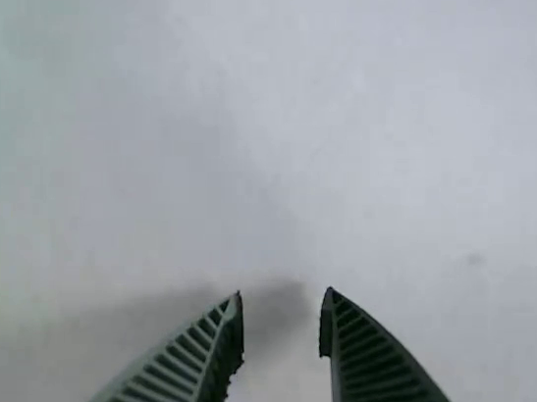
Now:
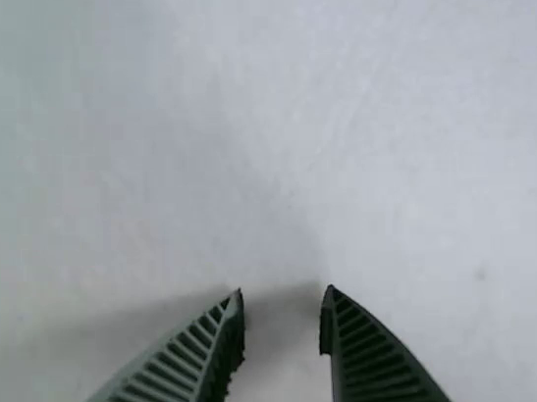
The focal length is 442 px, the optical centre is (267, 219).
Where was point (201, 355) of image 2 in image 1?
on the gripper
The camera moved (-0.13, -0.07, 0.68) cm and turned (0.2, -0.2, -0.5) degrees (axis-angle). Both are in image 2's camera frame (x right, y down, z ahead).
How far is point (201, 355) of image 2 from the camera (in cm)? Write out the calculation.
In image 1: it moves with the camera, so can't triangulate
Depth by eye ≈ 10.4 cm
